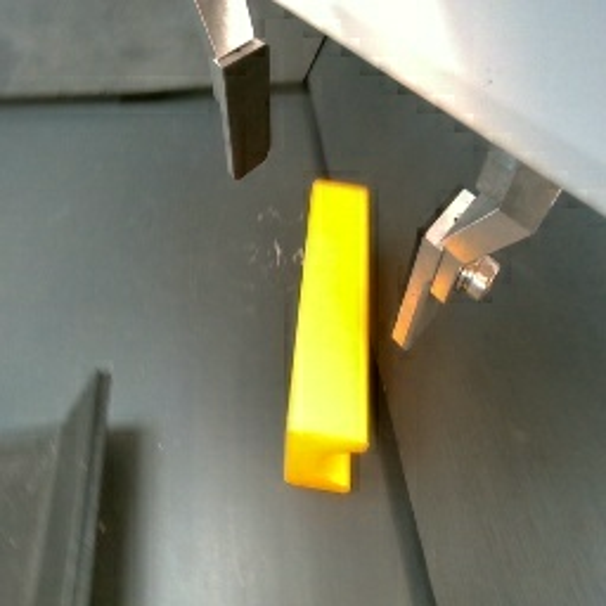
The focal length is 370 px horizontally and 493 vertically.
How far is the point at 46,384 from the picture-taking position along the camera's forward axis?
0.182 metres

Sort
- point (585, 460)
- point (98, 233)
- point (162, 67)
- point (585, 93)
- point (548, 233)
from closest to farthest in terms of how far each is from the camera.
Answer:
point (585, 93)
point (585, 460)
point (548, 233)
point (98, 233)
point (162, 67)

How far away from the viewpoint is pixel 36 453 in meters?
0.160

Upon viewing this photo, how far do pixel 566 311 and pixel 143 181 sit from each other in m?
0.245

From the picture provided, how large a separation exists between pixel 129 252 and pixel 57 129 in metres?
0.119

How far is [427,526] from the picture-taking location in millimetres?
148

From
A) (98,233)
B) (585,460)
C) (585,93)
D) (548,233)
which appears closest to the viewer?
(585,93)

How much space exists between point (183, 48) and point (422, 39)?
0.268m

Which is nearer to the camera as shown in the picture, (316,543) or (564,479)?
(564,479)

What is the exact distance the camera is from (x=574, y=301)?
134 millimetres

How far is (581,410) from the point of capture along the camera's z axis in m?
0.125

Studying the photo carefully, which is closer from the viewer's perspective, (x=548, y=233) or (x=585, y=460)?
(x=585, y=460)

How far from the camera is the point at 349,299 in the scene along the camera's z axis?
6.07 inches

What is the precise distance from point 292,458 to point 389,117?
0.537 ft

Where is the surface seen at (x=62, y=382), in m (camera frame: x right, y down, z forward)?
(-0.116, 0.029, 0.183)

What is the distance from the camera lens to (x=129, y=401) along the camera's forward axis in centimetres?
18.1

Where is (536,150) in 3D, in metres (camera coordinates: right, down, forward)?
(0.041, -0.020, 0.063)

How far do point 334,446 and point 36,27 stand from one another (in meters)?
0.313

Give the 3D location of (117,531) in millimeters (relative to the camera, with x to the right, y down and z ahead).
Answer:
(-75, 71, 154)

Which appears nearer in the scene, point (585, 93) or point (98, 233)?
point (585, 93)

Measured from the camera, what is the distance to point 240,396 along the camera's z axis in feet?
0.604

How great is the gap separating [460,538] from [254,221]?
17.2cm

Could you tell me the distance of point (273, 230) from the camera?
0.237 meters
